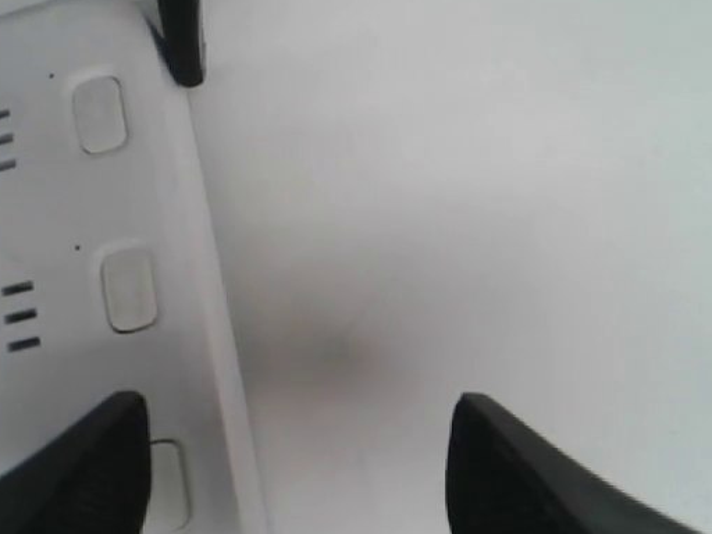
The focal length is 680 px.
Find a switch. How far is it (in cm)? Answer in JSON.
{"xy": [128, 282], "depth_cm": 15.2}
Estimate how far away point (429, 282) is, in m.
0.168
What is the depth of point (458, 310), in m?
0.166
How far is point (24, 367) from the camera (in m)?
0.151
